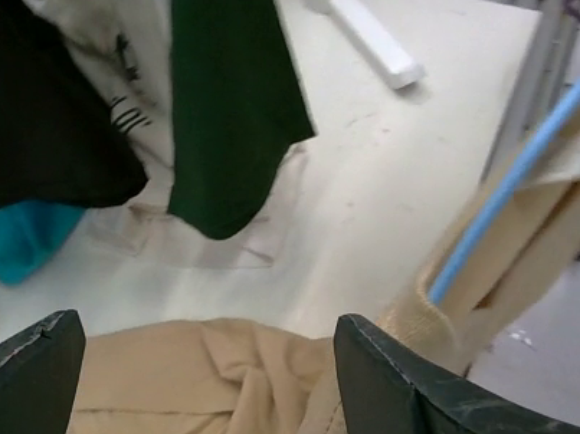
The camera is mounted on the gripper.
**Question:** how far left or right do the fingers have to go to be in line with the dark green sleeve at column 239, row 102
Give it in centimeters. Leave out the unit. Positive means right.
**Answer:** +1.2

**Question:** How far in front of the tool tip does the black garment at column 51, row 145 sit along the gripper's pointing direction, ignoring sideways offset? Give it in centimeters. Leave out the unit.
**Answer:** 20.8

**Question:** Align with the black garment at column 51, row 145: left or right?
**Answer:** left

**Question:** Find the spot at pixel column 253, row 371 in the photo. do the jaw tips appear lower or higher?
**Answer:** higher

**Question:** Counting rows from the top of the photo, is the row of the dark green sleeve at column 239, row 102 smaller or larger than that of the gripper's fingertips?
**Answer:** smaller

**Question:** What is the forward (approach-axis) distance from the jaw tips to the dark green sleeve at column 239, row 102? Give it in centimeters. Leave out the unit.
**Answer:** 23.2

